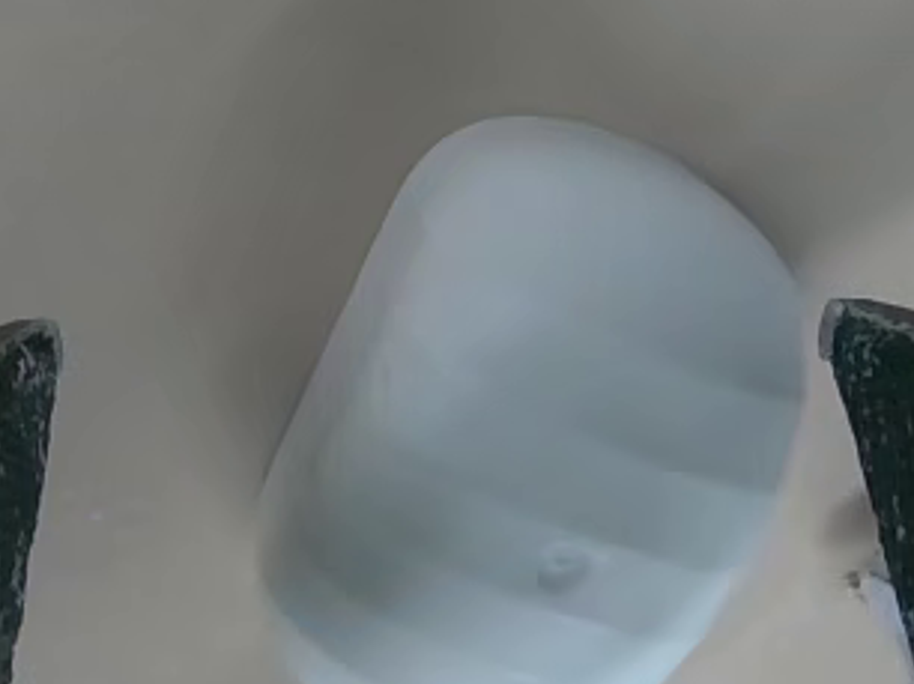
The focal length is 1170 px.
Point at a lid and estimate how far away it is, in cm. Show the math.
Position in the image: (542, 425)
Opposite edges: (324, 353), (755, 554)
Span in the image = √((755 - 324)² + (554 - 353)²) = 476 px
Actual span ≈ 4.0 cm
Depth = focal length · actual span / span in the image = 1170 · 4.0 / 476 = 9.8 cm
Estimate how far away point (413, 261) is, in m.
0.098
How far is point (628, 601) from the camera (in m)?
0.093
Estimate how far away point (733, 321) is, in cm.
9.7
